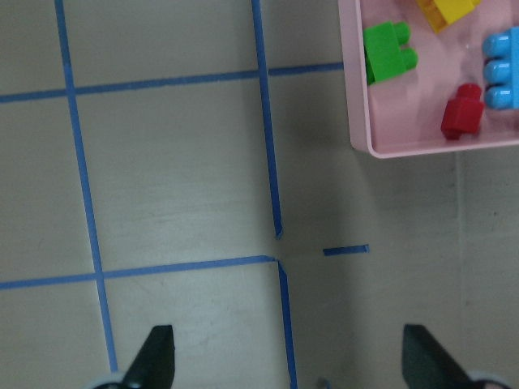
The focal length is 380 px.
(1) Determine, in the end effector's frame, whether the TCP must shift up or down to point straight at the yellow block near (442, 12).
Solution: Go up.
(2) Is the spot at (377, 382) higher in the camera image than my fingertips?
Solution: No.
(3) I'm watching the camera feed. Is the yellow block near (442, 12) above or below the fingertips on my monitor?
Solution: In the 2D image, the yellow block near (442, 12) is above the fingertips.
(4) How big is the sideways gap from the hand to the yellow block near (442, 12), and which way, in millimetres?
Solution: That's 193 millimetres to the right.
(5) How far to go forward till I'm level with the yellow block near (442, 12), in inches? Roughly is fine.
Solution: Looks like 12 inches.
